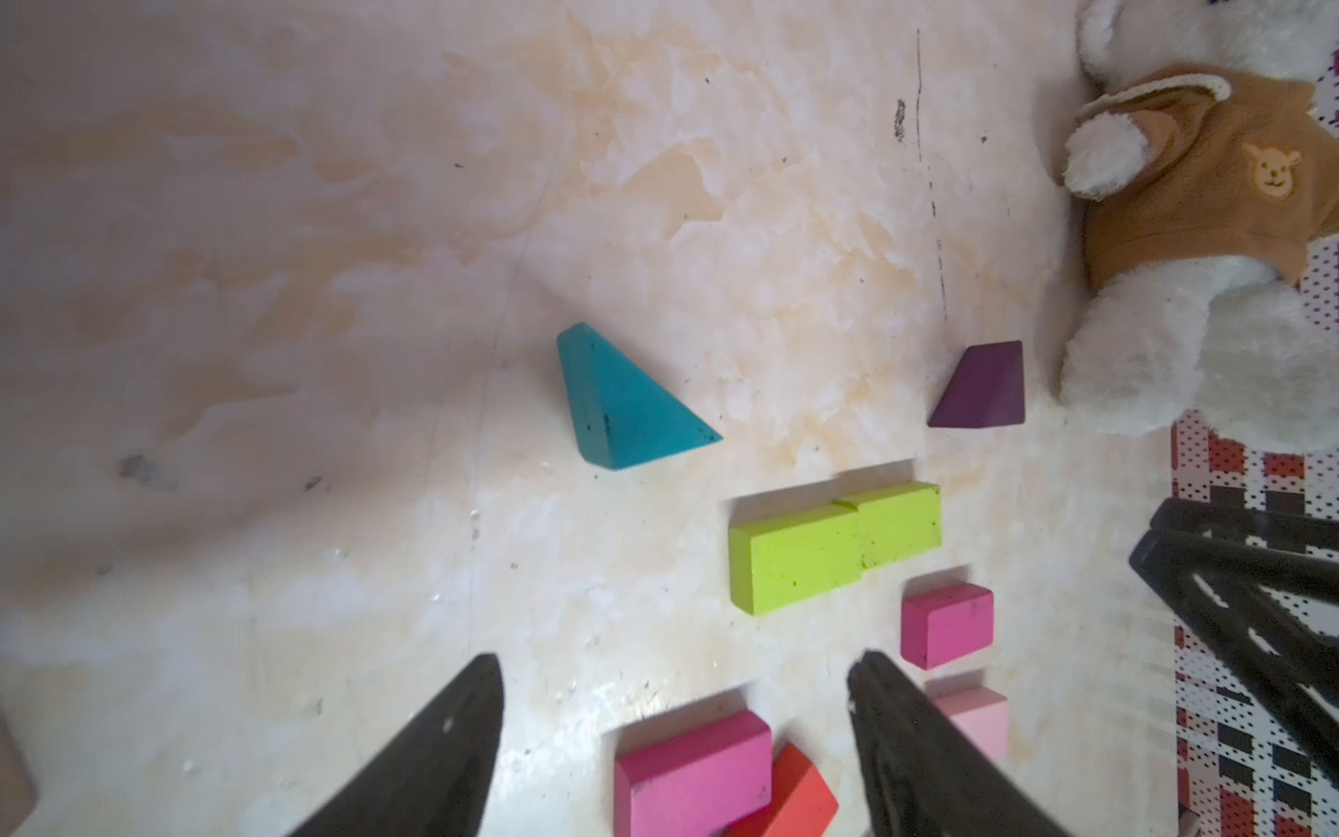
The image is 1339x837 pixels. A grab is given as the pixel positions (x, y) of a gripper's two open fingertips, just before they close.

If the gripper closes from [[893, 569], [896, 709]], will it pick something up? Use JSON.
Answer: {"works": false, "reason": "slips"}

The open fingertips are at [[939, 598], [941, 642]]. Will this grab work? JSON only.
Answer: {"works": false, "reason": "too_narrow"}

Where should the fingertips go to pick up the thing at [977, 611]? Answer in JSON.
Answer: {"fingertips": [[938, 559], [943, 681]]}

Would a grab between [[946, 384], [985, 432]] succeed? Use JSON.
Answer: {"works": true}

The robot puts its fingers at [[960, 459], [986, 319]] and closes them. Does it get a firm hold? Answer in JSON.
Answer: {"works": true}

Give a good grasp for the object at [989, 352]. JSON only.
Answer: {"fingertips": [[952, 368], [989, 430]]}

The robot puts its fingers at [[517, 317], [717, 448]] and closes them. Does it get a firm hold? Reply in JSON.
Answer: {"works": true}

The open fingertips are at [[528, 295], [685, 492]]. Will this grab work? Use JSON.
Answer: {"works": true}

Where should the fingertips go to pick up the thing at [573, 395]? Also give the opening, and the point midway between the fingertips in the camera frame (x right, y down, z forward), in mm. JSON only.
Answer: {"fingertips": [[567, 493], [646, 359]], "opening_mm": 51, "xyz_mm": [-23, 3, 158]}

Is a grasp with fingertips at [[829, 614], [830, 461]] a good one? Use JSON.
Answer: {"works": true}

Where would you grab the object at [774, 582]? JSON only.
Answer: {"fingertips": [[834, 474], [842, 596]]}

